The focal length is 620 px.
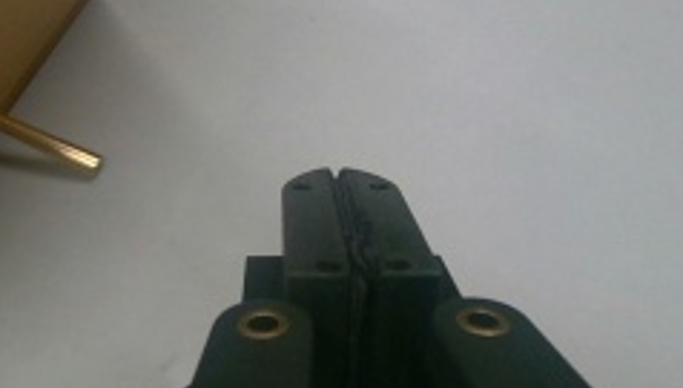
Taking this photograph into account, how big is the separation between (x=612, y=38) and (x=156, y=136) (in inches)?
6.68

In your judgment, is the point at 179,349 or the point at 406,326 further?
the point at 179,349

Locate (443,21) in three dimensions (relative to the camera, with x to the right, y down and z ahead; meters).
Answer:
(0.038, -0.066, 0.240)

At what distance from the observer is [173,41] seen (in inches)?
9.00

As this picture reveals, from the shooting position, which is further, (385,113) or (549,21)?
(549,21)

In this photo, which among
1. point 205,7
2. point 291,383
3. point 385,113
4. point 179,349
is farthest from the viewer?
point 205,7

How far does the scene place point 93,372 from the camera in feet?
0.523

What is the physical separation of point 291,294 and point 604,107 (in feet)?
0.573

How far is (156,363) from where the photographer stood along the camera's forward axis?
0.162 meters

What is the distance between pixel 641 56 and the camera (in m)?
0.234

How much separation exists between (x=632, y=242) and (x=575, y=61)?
0.074 m

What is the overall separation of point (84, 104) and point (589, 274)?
170 mm

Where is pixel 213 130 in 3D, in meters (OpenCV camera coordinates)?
(-0.043, -0.021, 0.206)

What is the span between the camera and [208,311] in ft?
0.560

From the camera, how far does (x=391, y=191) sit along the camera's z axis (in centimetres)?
10.1

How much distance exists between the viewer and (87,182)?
0.631 feet

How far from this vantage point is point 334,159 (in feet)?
0.661

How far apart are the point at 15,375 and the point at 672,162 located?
0.673ft

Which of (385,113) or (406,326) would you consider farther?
(385,113)

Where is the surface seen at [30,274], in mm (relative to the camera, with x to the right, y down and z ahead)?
(-91, 23, 174)

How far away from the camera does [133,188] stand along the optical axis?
192mm

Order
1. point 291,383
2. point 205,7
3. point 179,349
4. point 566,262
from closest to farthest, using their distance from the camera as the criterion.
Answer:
point 291,383 → point 179,349 → point 566,262 → point 205,7
